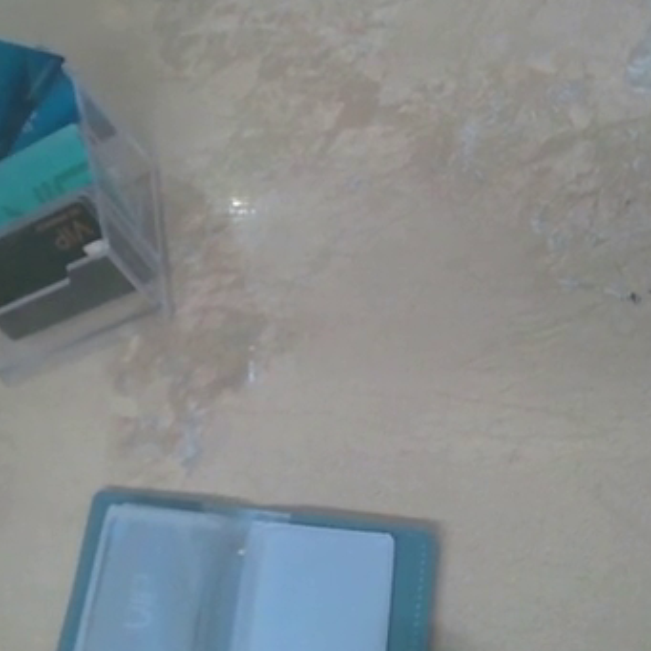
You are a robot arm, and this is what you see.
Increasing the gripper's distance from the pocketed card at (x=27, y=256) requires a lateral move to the right.
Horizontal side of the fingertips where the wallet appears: left
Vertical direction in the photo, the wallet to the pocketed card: up.
